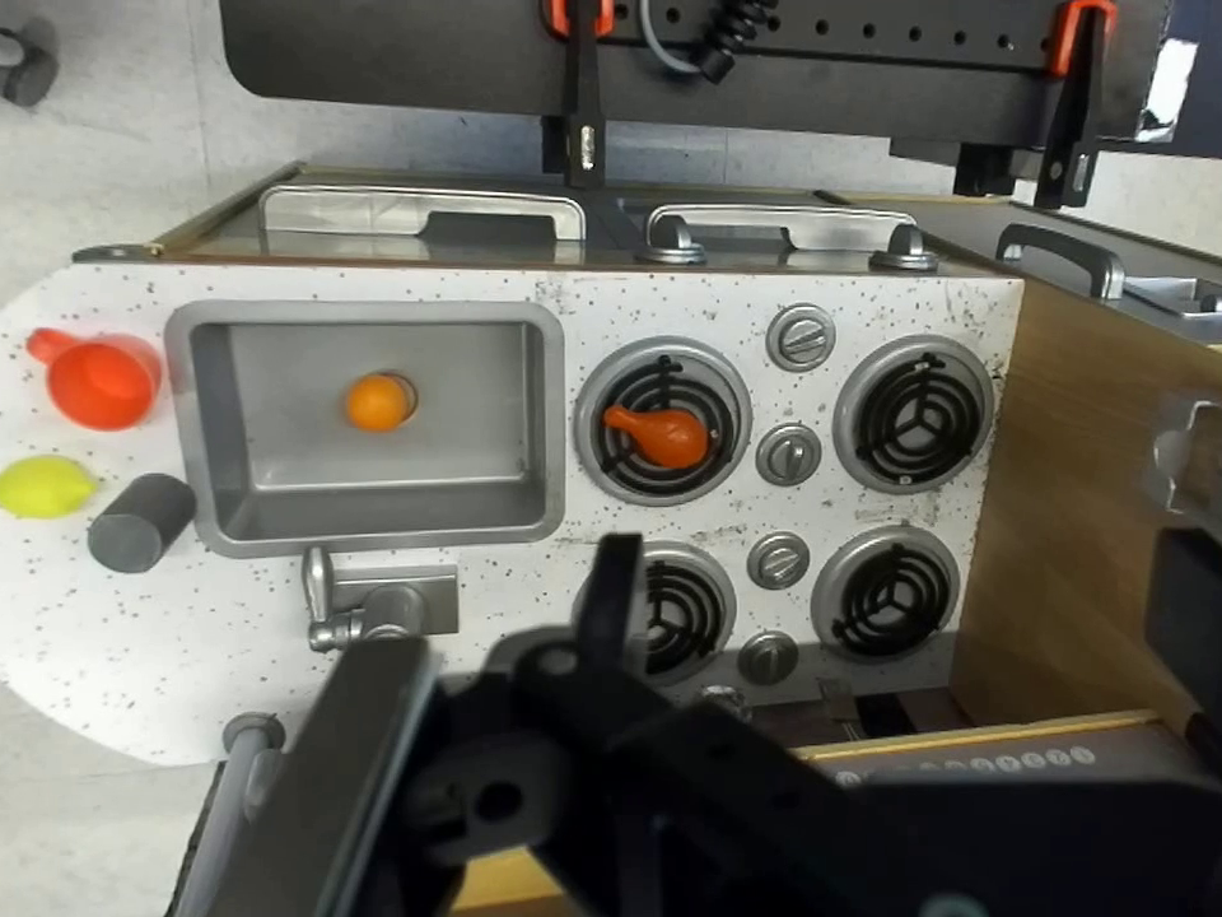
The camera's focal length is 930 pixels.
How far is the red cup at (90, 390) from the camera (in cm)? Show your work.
Actual size ≈ 5.6 cm
Edge pixels: (88, 427), (95, 336)
Size in the image = sqrt((95 - 88)^2 + (427 - 336)^2) = 91 px
Depth = focal length * actual size / size in the image = 930 * 5.6 / 91 = 57.2 cm
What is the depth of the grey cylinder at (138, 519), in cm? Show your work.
Actual size ≈ 4.7 cm
Edge pixels: (115, 497), (167, 547)
Size in the image = sqrt((167 - 115)^2 + (547 - 497)^2) = 72 px
Depth = focal length * actual size / size in the image = 930 * 4.7 / 72 = 60.7 cm
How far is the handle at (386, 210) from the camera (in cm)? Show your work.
Actual size ≈ 24.2 cm
Edge pixels: (258, 206), (584, 217)
Size in the image = sqrt((584 - 258)^2 + (217 - 206)^2) = 326 px
Depth = focal length * actual size / size in the image = 930 * 24.2 / 326 = 69.0 cm
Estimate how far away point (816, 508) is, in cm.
73.0
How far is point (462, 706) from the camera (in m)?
0.111
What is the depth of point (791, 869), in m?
0.074
